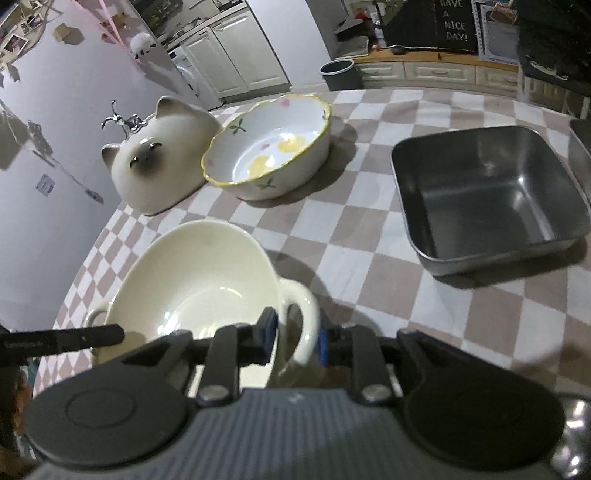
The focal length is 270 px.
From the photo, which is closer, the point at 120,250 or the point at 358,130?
the point at 358,130

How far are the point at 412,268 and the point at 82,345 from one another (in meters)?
0.253

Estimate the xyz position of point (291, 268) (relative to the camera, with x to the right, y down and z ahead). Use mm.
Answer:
(-3, 14, 218)

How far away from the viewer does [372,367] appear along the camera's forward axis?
0.219ft

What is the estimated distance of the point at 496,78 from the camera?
3.539 feet

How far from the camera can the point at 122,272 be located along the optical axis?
12.42 inches

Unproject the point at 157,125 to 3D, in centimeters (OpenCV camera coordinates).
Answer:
(-16.7, -15.2, 27.8)

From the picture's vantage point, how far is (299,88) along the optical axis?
1.960 meters

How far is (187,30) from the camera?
75.18 inches

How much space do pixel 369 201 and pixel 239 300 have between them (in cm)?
13.0

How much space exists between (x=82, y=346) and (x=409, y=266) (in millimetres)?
252

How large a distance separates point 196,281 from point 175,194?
0.565ft

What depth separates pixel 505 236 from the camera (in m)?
0.156

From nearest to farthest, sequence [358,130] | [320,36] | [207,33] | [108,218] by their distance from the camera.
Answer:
[358,130]
[108,218]
[320,36]
[207,33]

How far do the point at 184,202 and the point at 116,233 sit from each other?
0.158 metres

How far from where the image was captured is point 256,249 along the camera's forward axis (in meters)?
0.165

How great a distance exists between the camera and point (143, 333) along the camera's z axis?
19.4cm

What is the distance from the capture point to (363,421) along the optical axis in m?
0.047

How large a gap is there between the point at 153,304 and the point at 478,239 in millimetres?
258

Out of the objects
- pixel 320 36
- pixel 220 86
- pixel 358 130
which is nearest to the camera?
pixel 358 130

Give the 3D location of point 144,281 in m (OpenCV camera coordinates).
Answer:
(-0.124, 0.025, 0.202)

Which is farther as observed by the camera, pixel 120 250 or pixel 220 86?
pixel 220 86

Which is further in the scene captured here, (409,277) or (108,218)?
(108,218)
